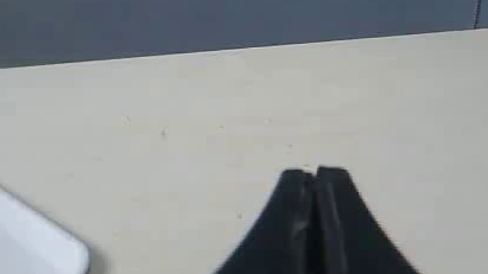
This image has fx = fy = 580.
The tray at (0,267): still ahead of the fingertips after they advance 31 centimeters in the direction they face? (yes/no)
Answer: no
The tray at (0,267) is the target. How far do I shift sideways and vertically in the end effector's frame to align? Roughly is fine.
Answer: 8 inches to the left, 8 inches down
